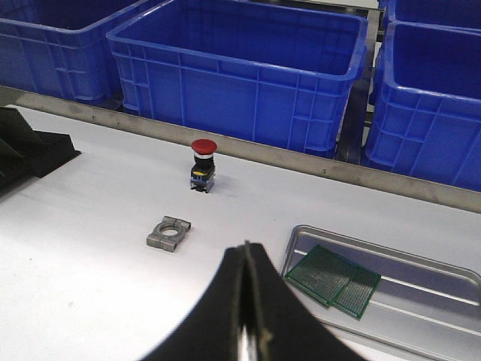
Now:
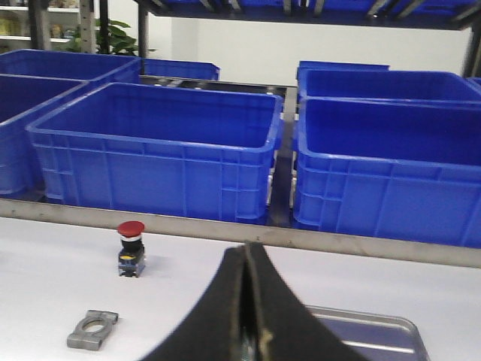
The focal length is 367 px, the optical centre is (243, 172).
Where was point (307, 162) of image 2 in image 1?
[392, 96]
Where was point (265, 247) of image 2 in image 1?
[331, 180]
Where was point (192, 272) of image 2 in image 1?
[257, 195]
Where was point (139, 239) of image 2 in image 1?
[211, 158]
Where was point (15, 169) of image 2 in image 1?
[95, 77]
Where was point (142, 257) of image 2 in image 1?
[212, 175]
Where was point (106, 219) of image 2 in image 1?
[178, 135]
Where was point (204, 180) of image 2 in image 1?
[276, 106]
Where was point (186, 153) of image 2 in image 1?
[261, 75]
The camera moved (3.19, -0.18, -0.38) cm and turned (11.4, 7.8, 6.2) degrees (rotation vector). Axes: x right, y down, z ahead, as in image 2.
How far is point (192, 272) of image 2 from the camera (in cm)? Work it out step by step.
Same point in image 1: (257, 195)
Lens distortion: small
Corrected for the turn = (257, 195) rotated by (-11.4, -7.8, -6.2) degrees = (213, 271)
Disparity in x = 213 - 192 = 21 px
Pixels from centre = 213 - 243 = -30 px
Depth = (focal length * move right - pixels from centre * move ahead) / disparity = (367 * 3.19 - (-30) * (-0.38)) / 21 = (1170.73 - 11.4) / 21 = 1159.33 / 21 = 55.2 cm
